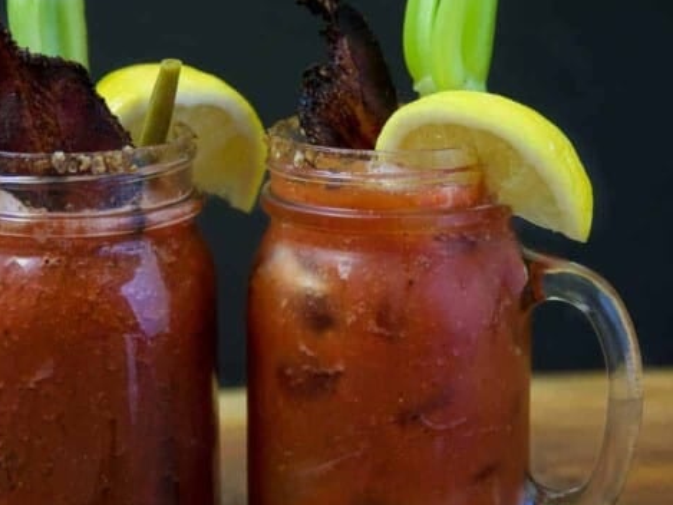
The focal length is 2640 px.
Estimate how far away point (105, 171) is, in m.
0.730
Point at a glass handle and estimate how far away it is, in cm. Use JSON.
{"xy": [619, 392], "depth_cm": 76.3}
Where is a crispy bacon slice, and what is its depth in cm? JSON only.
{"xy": [26, 89], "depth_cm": 72.4}
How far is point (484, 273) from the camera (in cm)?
73.9
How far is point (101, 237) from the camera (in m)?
0.733
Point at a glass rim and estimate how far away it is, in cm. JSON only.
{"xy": [63, 162], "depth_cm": 72.6}
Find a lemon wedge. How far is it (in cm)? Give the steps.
Position in the image: (504, 154)
Opposite edges: (412, 102), (590, 203)
Span in the image = sqrt((590 - 412)**2 + (203 - 102)**2) = 205 px
True span ~ 5.6 cm
Depth = focal length * true span / span in the image = 2640 * 5.6 / 205 = 72.1 cm
